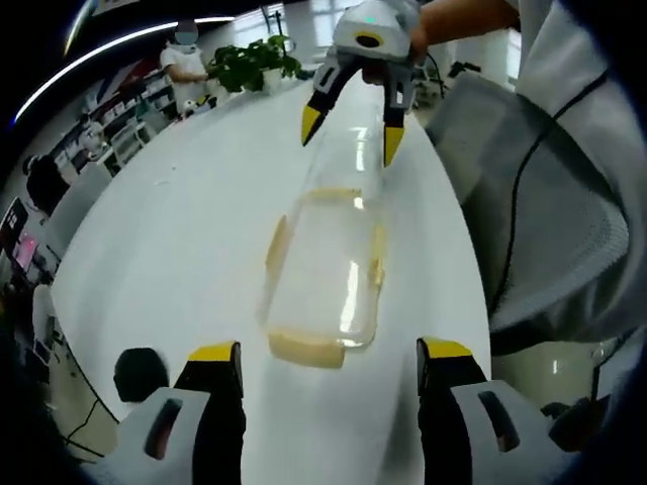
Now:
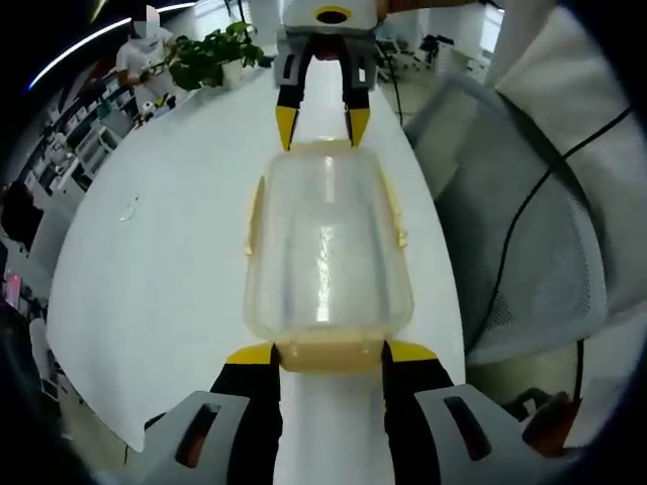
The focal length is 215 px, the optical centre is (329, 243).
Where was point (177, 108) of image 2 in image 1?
[217, 108]
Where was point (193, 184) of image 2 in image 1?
[229, 158]
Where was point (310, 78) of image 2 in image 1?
[345, 91]
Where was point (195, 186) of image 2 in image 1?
[231, 160]
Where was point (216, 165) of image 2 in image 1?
[253, 146]
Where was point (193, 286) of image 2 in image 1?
[213, 230]
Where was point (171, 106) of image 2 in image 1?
[212, 105]
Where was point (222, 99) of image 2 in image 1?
[261, 103]
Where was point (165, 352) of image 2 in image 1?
[166, 289]
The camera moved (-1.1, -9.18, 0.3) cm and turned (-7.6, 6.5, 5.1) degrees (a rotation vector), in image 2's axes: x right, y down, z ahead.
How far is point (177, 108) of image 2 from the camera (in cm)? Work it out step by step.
Match in image 1: (217, 108)
Lens distortion: too large to triangulate
Depth by eye ~ 59.4 cm
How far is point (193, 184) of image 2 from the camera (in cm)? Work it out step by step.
Match in image 1: (229, 158)
Lens distortion: too large to triangulate
Depth by eye ~ 33.0 cm
